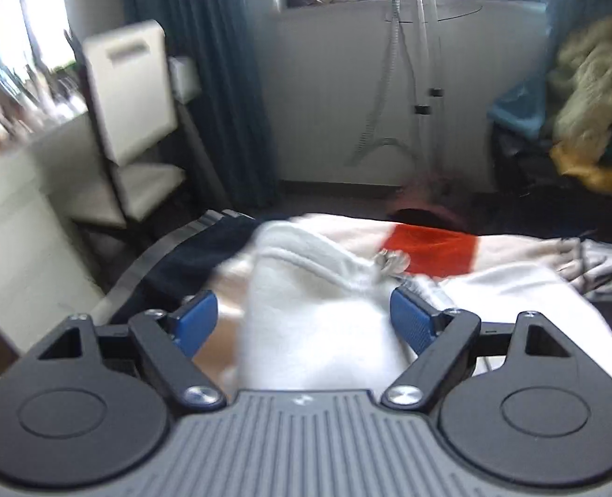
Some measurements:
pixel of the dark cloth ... (201, 260)
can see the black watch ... No.
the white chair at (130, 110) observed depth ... 85.3 cm.
